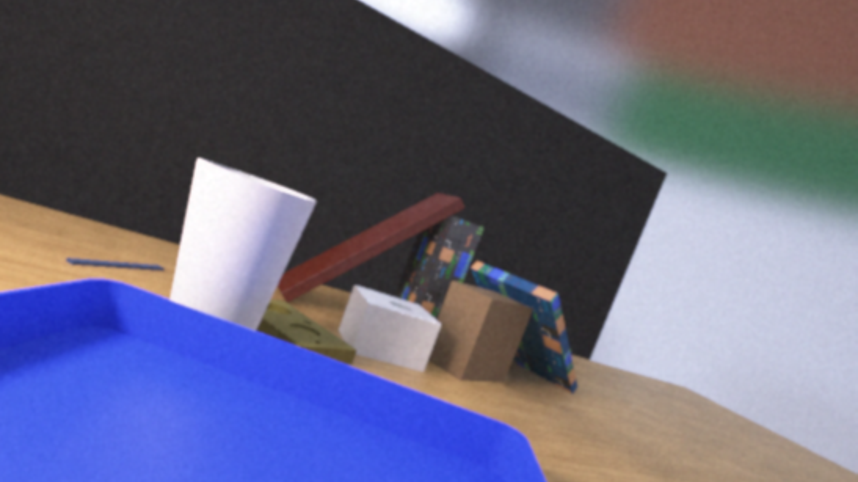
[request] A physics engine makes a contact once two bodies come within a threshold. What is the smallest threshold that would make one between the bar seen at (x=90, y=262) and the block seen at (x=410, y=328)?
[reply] ~171 mm
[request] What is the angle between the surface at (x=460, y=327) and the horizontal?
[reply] ~90°
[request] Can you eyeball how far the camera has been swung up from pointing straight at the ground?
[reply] ~88°
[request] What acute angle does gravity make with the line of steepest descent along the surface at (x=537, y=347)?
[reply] ~53°
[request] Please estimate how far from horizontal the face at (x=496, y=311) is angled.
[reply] ~89°
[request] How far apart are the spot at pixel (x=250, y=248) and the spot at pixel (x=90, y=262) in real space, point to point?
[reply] ~188 mm
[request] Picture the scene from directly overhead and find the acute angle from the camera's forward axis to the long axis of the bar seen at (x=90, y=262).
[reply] ~23°
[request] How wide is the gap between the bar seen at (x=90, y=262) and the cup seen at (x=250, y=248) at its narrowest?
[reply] ~114 mm
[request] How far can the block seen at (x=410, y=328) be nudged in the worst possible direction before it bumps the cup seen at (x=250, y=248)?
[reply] ~95 mm
